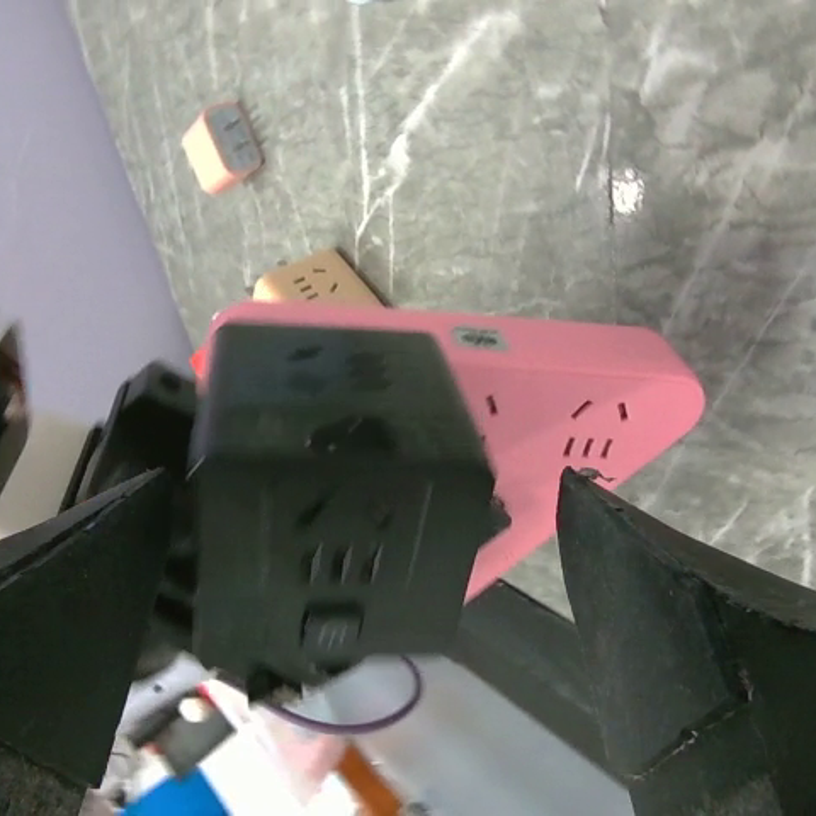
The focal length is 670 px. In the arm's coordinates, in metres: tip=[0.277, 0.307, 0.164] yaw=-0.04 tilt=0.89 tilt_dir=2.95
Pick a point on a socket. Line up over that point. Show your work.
Socket: at (589, 398)
Spot straight below the gripper: (361, 487)
Offset right in the picture ~ 0.003 m
Offset up in the picture ~ -0.019 m, ignoring height (the point only appears above the landing spot because of the viewpoint)
Picture right, in the arm's axes = (cos(yaw), sin(yaw)) = (cos(-0.04), sin(-0.04)) = (0.999, -0.040)
Picture up, in the arm's axes = (-sin(yaw), cos(yaw)) = (0.040, 0.999)
Move = offset right * picture right + offset up * picture up = 0.003 * (0.999, -0.040) + (-0.019) * (0.040, 0.999) = (0.002, -0.019) m
New position = tip + move = (0.277, 0.307) + (0.002, -0.019) = (0.279, 0.288) m
Length of the move = sqrt(0.002**2 + (-0.019)**2) = 0.019 m
Lined up before the move (within 0.02 m)? 0.019 < 0.02, so yes
